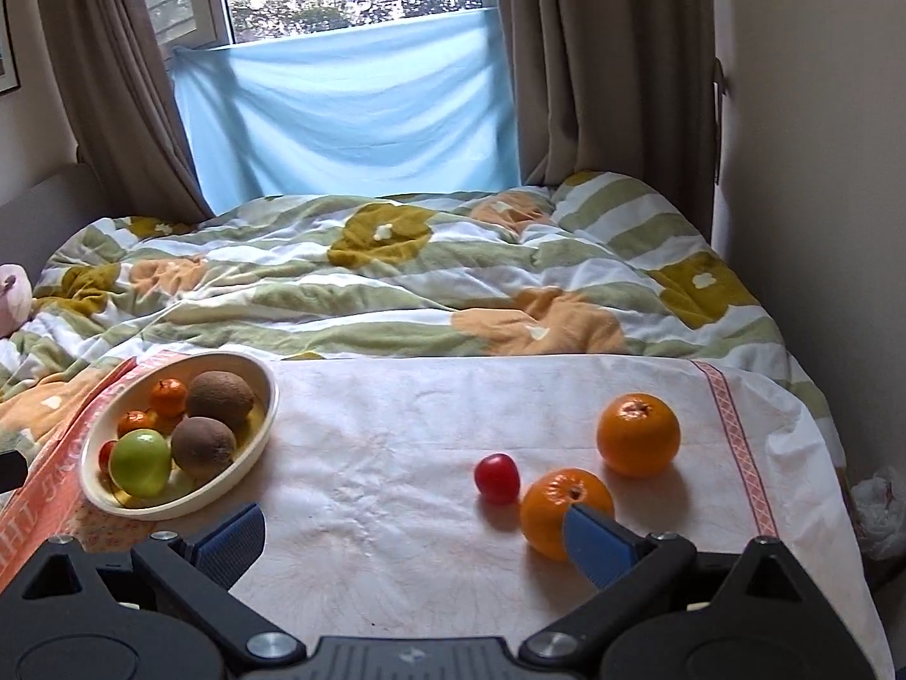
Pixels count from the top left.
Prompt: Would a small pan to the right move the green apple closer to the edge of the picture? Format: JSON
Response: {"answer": "yes"}

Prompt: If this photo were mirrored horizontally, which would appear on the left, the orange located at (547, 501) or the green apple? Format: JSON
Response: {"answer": "the orange"}

